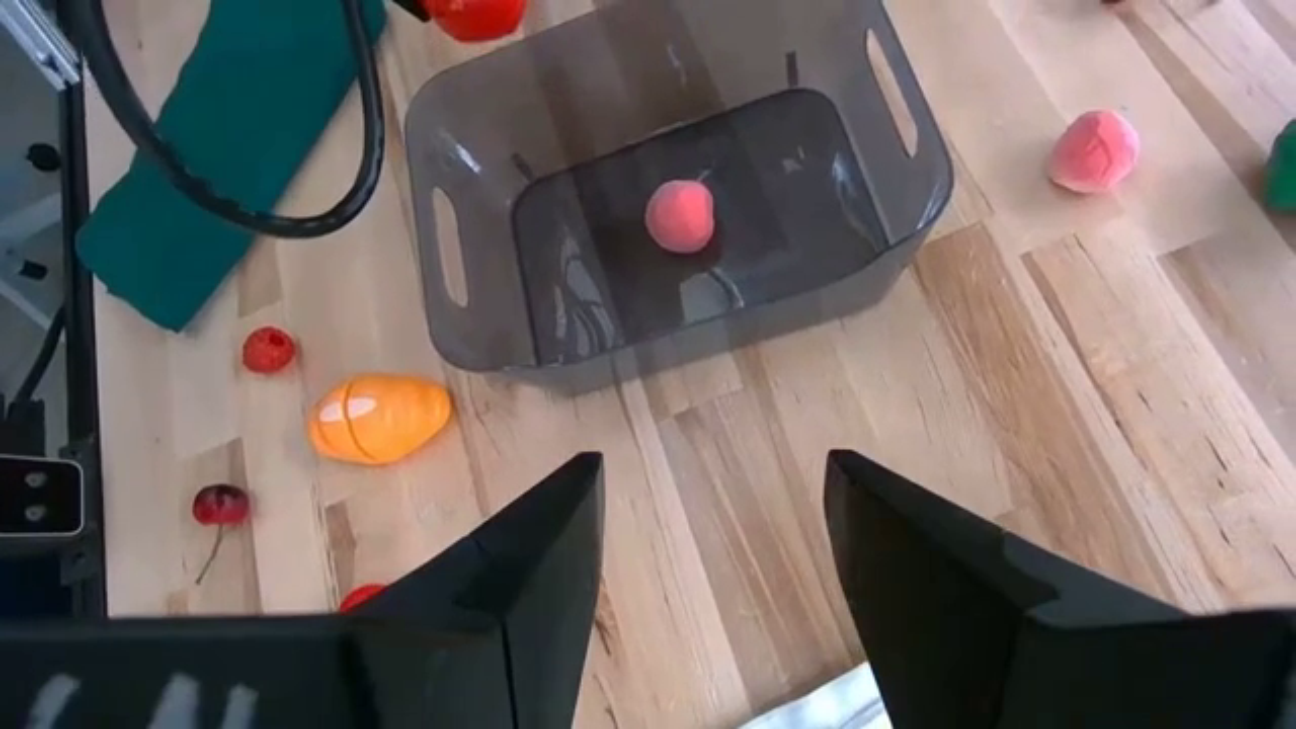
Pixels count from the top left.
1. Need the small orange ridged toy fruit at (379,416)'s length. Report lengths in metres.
About 0.063m, I think.
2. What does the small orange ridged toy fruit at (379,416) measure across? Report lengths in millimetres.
Somewhere near 43mm.
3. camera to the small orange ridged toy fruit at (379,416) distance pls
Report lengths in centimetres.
About 30.5cm from the camera.
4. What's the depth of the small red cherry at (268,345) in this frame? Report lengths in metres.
Around 0.345m.
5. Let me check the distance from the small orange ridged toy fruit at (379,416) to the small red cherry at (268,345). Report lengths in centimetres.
Around 9.4cm, point to point.
